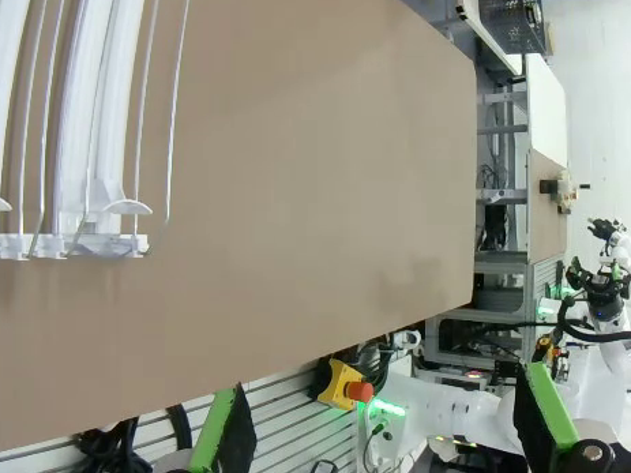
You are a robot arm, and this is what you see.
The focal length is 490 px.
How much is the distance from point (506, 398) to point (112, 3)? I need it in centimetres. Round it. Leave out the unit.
92
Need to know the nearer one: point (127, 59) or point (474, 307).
point (127, 59)
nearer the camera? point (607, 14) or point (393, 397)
point (393, 397)
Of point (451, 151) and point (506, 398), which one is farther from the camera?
point (451, 151)
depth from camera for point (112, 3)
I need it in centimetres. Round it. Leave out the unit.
39
